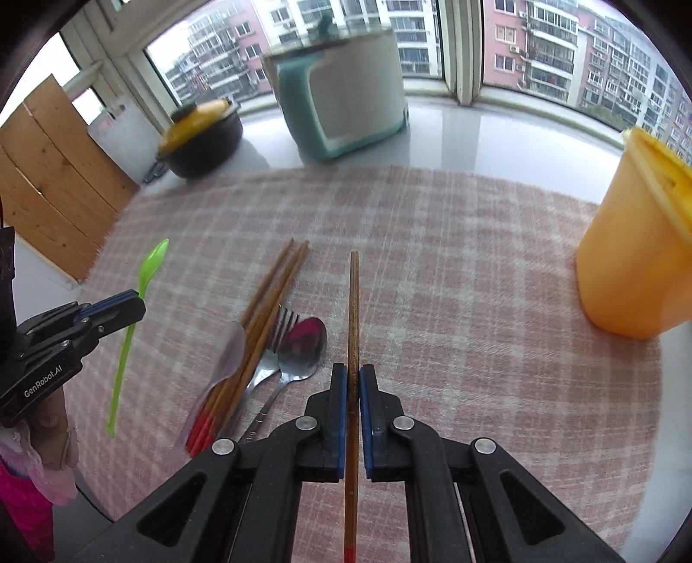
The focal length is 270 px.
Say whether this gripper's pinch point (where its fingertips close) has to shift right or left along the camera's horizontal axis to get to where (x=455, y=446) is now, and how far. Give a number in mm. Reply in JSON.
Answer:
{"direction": "right", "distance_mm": 32}

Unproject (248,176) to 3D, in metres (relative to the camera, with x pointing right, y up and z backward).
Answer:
(-0.138, 0.172, -0.320)

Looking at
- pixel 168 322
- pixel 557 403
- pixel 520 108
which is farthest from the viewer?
pixel 520 108

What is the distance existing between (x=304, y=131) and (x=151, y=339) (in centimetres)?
28.3

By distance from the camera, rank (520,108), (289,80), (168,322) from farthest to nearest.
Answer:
(520,108), (168,322), (289,80)

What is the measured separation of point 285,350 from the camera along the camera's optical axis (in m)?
0.201

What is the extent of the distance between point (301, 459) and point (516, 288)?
0.200 metres

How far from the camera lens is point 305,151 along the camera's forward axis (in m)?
0.261

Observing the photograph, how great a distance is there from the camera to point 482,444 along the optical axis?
2.52 inches

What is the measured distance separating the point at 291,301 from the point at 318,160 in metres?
0.173

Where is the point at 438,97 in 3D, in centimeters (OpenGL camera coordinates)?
(15.3, 34.3, -33.3)

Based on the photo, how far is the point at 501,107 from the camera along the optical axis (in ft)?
0.991

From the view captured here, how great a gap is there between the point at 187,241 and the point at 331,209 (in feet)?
0.638

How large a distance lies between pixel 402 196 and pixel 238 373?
0.221 metres

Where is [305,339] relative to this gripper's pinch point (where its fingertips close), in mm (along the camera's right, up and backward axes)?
(-32, 9, -65)

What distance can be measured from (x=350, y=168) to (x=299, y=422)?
27.9 cm

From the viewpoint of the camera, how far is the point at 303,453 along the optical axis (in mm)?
68

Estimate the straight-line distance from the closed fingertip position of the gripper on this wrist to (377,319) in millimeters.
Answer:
78

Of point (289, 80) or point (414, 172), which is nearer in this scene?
point (289, 80)

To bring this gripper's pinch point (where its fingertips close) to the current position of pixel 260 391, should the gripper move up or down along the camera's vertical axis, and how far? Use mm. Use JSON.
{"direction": "down", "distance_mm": 35}

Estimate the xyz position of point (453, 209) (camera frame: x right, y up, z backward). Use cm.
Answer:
(9.9, 8.7, -22.9)

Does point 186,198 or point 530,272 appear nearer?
point 530,272

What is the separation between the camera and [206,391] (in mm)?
201

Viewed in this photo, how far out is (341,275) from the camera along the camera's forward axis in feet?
0.733

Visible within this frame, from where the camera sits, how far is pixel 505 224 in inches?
8.30

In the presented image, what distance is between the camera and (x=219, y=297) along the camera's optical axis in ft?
0.797

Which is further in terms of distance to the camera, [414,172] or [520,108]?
[520,108]
